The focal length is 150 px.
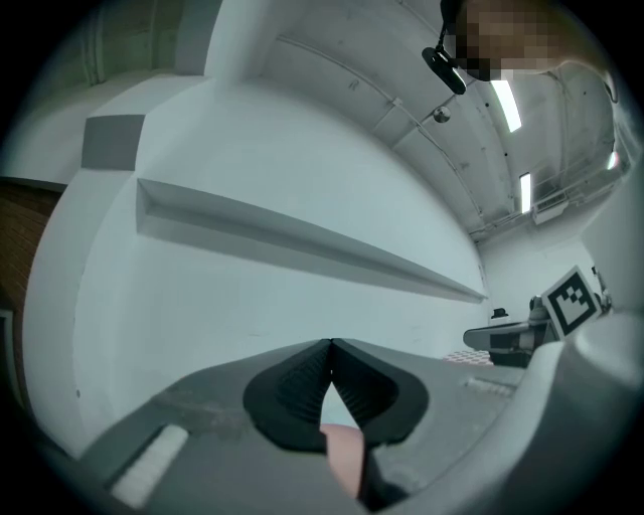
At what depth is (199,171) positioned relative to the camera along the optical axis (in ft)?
1.340

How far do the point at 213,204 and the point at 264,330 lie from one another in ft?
1.661

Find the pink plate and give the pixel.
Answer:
(346, 453)

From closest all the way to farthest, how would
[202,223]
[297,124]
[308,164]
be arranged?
[202,223], [308,164], [297,124]

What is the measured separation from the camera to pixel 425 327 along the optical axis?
1015mm

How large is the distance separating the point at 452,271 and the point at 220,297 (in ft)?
5.986

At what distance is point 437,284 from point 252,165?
68.77 inches

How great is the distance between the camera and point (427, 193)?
5.338 ft

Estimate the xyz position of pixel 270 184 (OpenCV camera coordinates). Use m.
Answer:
(-0.218, -0.299, 0.539)

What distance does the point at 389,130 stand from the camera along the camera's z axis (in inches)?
52.25

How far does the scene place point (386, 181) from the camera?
108.0 cm

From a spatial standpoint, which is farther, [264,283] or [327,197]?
[327,197]

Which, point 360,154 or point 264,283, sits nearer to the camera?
point 264,283

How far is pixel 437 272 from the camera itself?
3.404 feet

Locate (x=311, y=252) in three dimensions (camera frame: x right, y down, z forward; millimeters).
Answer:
(-69, -36, 726)

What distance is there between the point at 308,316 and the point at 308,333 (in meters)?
0.072

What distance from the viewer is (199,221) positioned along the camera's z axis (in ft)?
1.664

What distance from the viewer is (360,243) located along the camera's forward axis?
0.713 meters
